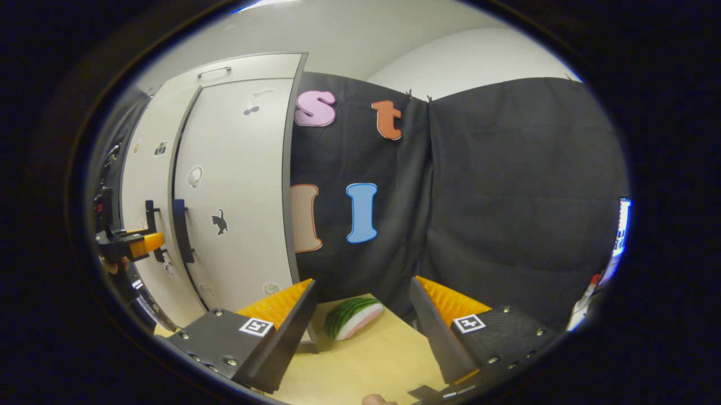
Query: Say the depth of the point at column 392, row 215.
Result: approx. 88.6 cm
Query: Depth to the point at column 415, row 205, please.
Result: approx. 93.1 cm
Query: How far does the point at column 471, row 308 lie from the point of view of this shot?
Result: approx. 8.3 cm
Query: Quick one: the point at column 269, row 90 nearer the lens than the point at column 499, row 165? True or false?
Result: true
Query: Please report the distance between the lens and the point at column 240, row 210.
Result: approx. 28.7 cm
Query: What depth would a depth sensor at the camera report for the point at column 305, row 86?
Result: approx. 63.4 cm
